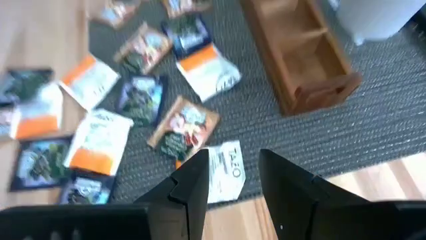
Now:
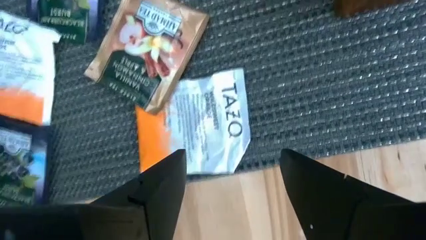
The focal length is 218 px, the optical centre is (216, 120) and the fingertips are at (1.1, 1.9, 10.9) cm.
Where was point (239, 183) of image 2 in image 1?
[240, 209]
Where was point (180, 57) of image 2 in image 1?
[204, 134]
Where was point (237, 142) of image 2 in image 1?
[238, 181]
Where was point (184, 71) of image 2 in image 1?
[206, 142]
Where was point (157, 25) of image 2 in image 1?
[192, 118]
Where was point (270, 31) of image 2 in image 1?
[251, 122]
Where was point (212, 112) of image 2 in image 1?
[223, 163]
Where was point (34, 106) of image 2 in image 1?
[107, 163]
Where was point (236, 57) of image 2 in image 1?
[234, 135]
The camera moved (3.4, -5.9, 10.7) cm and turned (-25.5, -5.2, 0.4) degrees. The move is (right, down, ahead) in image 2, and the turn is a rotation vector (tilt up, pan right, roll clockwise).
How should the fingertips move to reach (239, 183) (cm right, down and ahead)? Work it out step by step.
Same point in image 1: (240, 209)
Lens distortion: small
Corrected for the turn = (240, 209) rotated by (25.5, 5.2, -0.4) degrees = (258, 108)
Disparity in y = 108 - 183 = -75 px
Pixels from centre = 108 - 120 = -12 px
Depth = (focal length * move down - pixels from centre * move ahead) / disparity = (218 * (-5.9) - (-12) * 10.7) / (-75) = (-1286.2 - (-128.4)) / (-75) = -1157.8 / (-75) = 15.4 cm
Right of the camera = (x - centre x) * depth / focal length = (239 - 216) * 15.4 / 218 = 1.6 cm
Down from the camera = (y - centre y) * depth / focal length = (183 - 120) * 15.4 / 218 = 4.5 cm
Offset = (right, down, depth) - fingertips = (1.6, 4.5, 15.4) - (1.1, 1.9, 10.9) = (0.5, 2.6, 4.5) cm
Would the fingertips close on that exact spot? no
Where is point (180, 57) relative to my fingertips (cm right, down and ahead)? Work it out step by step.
Same point in image 1: (204, 134)
Lens distortion: small
Corrected for the turn = (204, 134) rotated by (25.5, 5.2, -0.4) degrees = (224, 33)
Disparity in x = 224 - 180 = 44 px
Pixels from centre = 224 - 216 = 8 px
Depth = (focal length * move right - pixels from centre * move ahead) / disparity = (218 * 3.4 - 8 * 10.7) / 44 = (741.2 - 85.6) / 44 = 655.6 / 44 = 14.9 cm
Right of the camera = (x - centre x) * depth / focal length = (180 - 216) * 14.9 / 218 = -2.5 cm
Down from the camera = (y - centre y) * depth / focal length = (57 - 120) * 14.9 / 218 = -4.3 cm
Offset = (right, down, depth) - fingertips = (-2.5, -4.3, 14.9) - (1.1, 1.9, 10.9) = (-3.6, -6.2, 4.0) cm
Would the fingertips close on that exact spot? no
